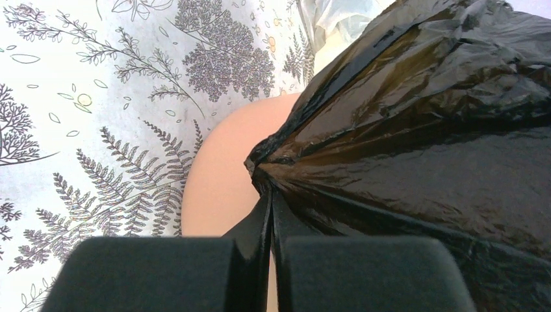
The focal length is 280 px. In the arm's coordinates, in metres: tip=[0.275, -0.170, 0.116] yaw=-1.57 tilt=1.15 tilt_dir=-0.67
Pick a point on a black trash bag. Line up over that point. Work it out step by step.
Black trash bag: at (415, 130)
Going straight down, the gripper lands at: (272, 194)
Error right in the picture: about 0.005 m
Error up in the picture: about 0.033 m
Picture right, in the arm's axes = (cos(yaw), sin(yaw)) = (cos(-1.57), sin(-1.57)) = (0.001, -1.000)
Picture up, in the arm's axes = (-sin(yaw), cos(yaw)) = (1.000, 0.001)
Move = error right * picture right + error up * picture up = 0.005 * (0.001, -1.000) + 0.033 * (1.000, 0.001) = (0.033, -0.005) m
Target = tip + move = (0.275, -0.170) + (0.033, -0.005) = (0.308, -0.175) m
Length of the move = sqrt(0.033^2 + (-0.005)^2) = 0.033 m
Lined up before moving (within 0.02 m)? 0.033 >= 0.02, so no
